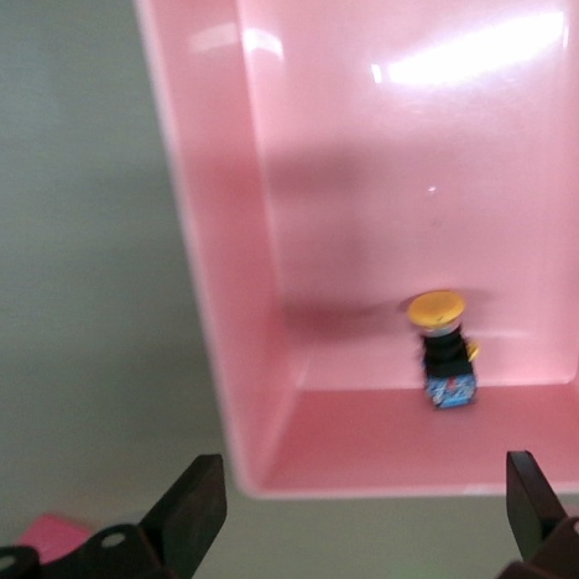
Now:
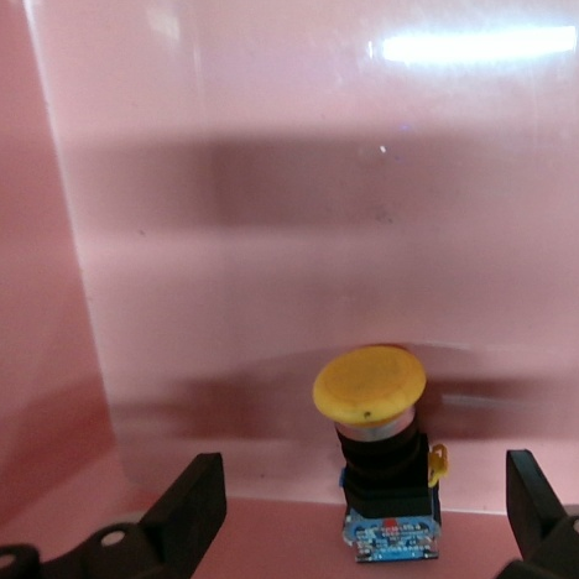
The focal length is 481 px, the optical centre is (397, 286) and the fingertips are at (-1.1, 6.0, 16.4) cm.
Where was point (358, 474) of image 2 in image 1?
[432, 357]
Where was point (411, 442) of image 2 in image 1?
[458, 338]
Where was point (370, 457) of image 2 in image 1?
[440, 345]
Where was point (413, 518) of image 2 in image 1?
[462, 379]
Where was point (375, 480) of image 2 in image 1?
[442, 359]
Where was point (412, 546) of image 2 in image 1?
[462, 396]
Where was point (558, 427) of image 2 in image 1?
[535, 327]
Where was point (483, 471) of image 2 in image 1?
[496, 357]
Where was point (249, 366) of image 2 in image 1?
[367, 308]
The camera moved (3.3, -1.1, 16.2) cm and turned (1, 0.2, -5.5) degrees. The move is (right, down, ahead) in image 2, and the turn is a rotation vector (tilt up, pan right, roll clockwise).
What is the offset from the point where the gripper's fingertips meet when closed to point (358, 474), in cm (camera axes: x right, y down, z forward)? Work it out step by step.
In image 1: (432, 357)
Lens distortion: small
Corrected for the turn = (432, 357) rotated by (-1, -0.2, 5.5) degrees = (423, 369)
Disparity in y = 369 − 474 = -105 px
Pixels from centre = 369 − 286 = 83 px
Depth = (focal length × move down − pixels from centre × move ahead) ÷ disparity = (481 × (-1.1) − 83 × 16.2) ÷ (-105) = (-529.1 − 1344.6) ÷ (-105) = -1873.7 ÷ (-105) = 17.8 cm
Right of the camera = (x − centre x) × depth ÷ focal length = (358 − 397) × 17.8 ÷ 481 = -1.4 cm
Down from the camera = (y − centre y) × depth ÷ focal length = (474 − 286) × 17.8 ÷ 481 = 7.0 cm
Offset = (right, down, depth) − fingertips = (-1.4, 7.0, 17.8) − (-1.1, 6.0, 16.4) = (-0.3, 1.0, 1.4) cm
Between the fingers? maybe
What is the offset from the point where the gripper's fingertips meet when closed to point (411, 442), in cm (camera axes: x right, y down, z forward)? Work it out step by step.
In image 1: (458, 338)
Lens distortion: small
Corrected for the turn = (458, 338) rotated by (-1, -0.2, 5.5) degrees = (451, 352)
Disparity in y = 352 − 442 = -90 px
Pixels from centre = 352 − 286 = 66 px
Depth = (focal length × move down − pixels from centre × move ahead) ÷ disparity = (481 × (-1.1) − 66 × 16.2) ÷ (-90) = (-529.1 − 1069.2) ÷ (-90) = -1598.3 ÷ (-90) = 17.8 cm
Right of the camera = (x − centre x) × depth ÷ focal length = (411 − 397) × 17.8 ÷ 481 = 0.5 cm
Down from the camera = (y − centre y) × depth ÷ focal length = (442 − 286) × 17.8 ÷ 481 = 5.8 cm
Offset = (right, down, depth) − fingertips = (0.5, 5.8, 17.8) − (-1.1, 6.0, 16.4) = (1.6, -0.2, 1.4) cm
Between the fingers? maybe
